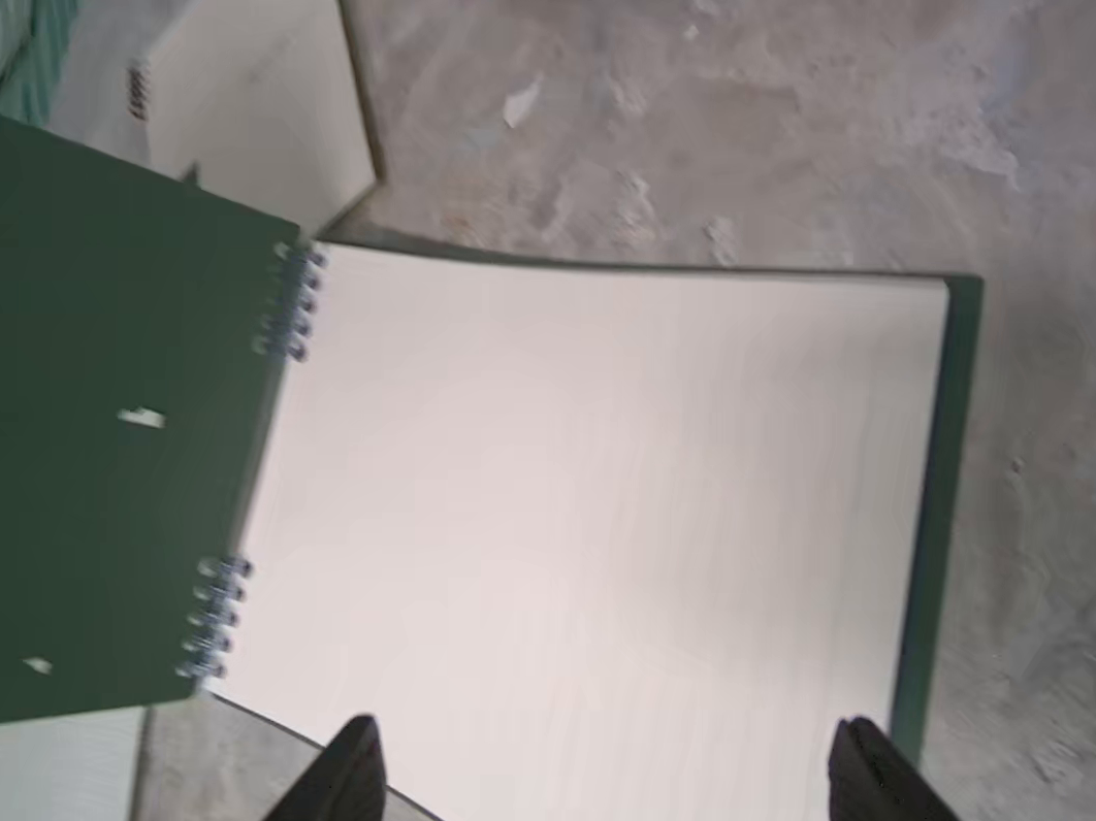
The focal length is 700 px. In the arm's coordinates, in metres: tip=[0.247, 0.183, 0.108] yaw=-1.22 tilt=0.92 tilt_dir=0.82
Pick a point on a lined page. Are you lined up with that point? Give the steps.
Lined page: pixel (576, 540)
Spot straight below the gripper: (807, 697)
Gap right in the image ~ -0.071 m
Gap up in the image ~ 0.041 m
Image right, in the arm's axes = (cos(yaw), sin(yaw)) = (cos(-1.22), sin(-1.22)) = (0.344, -0.939)
Image up, in the arm's axes = (-sin(yaw), cos(yaw)) = (0.939, 0.344)
Move = gap right * image right + gap up * image up = -0.071 * (0.344, -0.939) + 0.041 * (0.939, 0.344) = (0.014, 0.081) m
Target = tip + move = (0.247, 0.183) + (0.014, 0.081) = (0.261, 0.264) m
Length of the move = sqrt(0.014**2 + 0.081**2) = 0.082 m
Lined up (within 0.02 m)? 0.082 >= 0.02, so no
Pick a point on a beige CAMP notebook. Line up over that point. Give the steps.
Beige CAMP notebook: pixel (246, 94)
Spot straight below the gripper: (807, 697)
Gap right in the image ~ -0.305 m
Gap up in the image ~ 0.295 m
Image right, in the arm's axes = (cos(yaw), sin(yaw)) = (cos(-1.22), sin(-1.22)) = (0.344, -0.939)
Image up, in the arm's axes = (-sin(yaw), cos(yaw)) = (0.939, 0.344)
Move = gap right * image right + gap up * image up = -0.305 * (0.344, -0.939) + 0.295 * (0.939, 0.344) = (0.172, 0.388) m
Target = tip + move = (0.247, 0.183) + (0.172, 0.388) = (0.419, 0.571) m
Length of the move = sqrt(0.172**2 + 0.388**2) = 0.424 m
Lined up before the move (within 0.02 m)? 0.424 >= 0.02, so no
